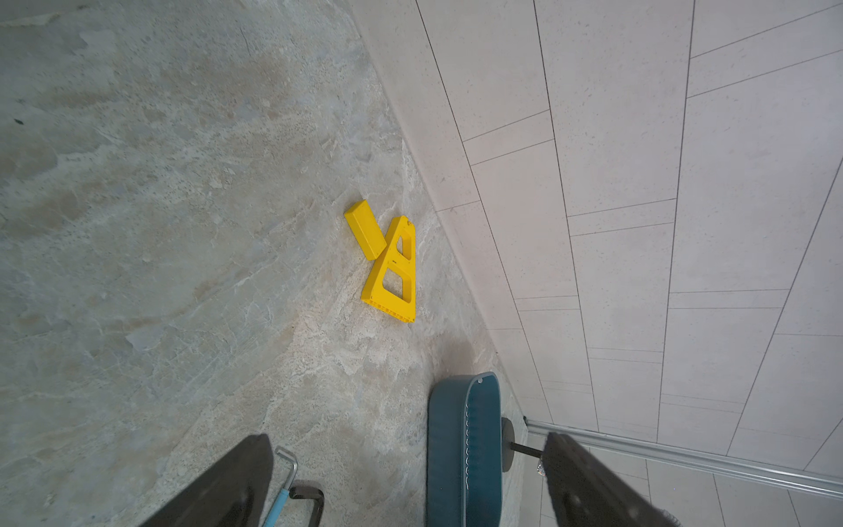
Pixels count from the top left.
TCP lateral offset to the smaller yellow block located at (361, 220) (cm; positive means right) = -5.4
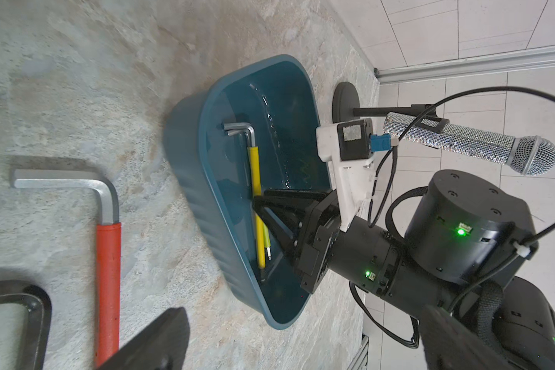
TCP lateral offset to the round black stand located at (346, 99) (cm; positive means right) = 7.5
